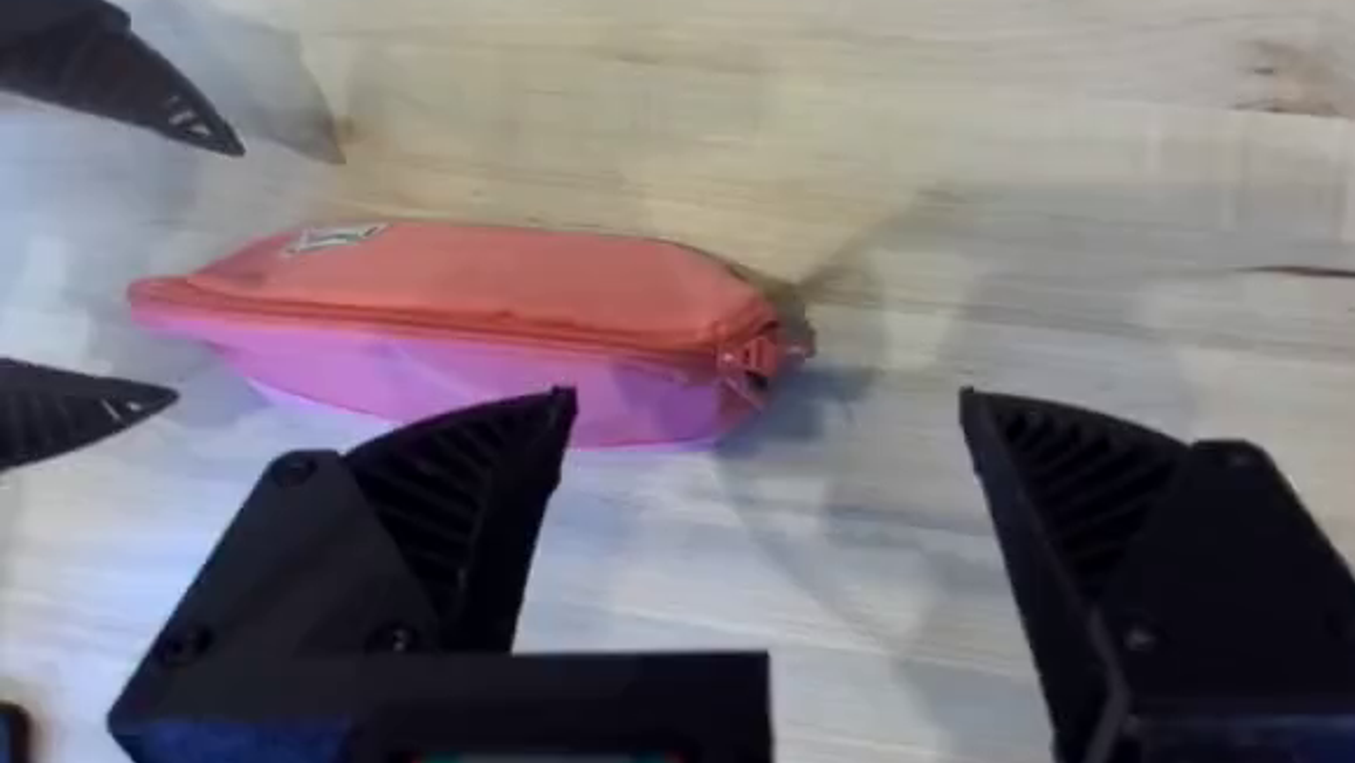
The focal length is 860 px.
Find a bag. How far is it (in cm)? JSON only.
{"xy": [469, 338], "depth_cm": 29.3}
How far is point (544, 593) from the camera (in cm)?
38.0
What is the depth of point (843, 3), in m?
0.342
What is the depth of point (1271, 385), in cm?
33.3
